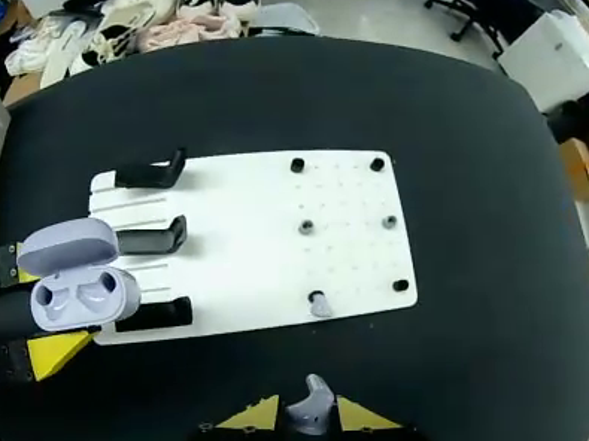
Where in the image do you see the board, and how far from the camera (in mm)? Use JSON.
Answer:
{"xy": [260, 225], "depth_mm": 272}

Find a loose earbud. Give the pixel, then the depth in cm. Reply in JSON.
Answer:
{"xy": [318, 303], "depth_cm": 23.0}

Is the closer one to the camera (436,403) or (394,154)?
(436,403)

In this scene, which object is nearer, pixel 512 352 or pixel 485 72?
pixel 512 352

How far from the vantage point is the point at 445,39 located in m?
1.68

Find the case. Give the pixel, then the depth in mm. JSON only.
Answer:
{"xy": [81, 288], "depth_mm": 103}

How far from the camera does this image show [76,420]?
0.641 ft

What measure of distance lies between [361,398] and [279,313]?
0.11 metres

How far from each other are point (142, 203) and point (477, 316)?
358 mm

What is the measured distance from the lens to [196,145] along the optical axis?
0.973 ft

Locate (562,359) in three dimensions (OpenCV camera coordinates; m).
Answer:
(0.384, 0.176, 0.292)

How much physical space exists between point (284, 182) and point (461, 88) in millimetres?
323

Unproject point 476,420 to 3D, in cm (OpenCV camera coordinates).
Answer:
(20.3, 21.3, 25.2)

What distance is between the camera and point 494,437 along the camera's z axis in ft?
0.81

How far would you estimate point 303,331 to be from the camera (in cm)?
25.6

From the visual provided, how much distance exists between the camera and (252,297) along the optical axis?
0.829ft

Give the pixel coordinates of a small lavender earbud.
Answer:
(306,405)

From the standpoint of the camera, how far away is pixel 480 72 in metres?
0.42

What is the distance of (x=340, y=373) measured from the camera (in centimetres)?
25.0

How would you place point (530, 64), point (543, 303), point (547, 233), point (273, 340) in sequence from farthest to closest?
point (530, 64), point (547, 233), point (543, 303), point (273, 340)

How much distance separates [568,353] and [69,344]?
55.2 centimetres
